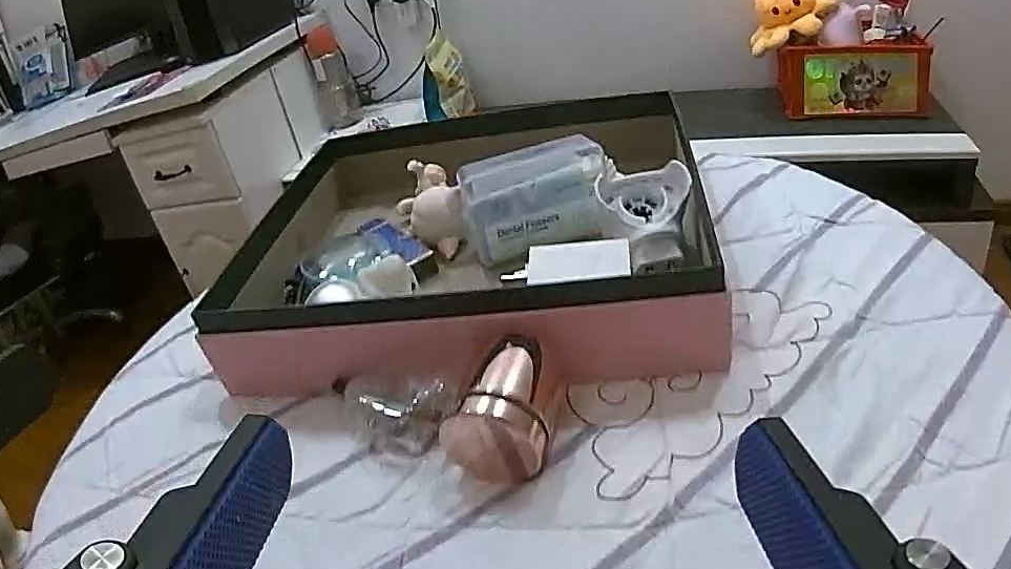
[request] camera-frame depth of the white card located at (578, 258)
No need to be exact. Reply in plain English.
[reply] The depth is 31 cm.
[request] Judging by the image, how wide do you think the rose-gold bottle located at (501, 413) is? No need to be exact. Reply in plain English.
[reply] 4 cm wide.
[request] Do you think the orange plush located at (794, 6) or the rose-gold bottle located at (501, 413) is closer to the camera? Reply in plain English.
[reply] the rose-gold bottle
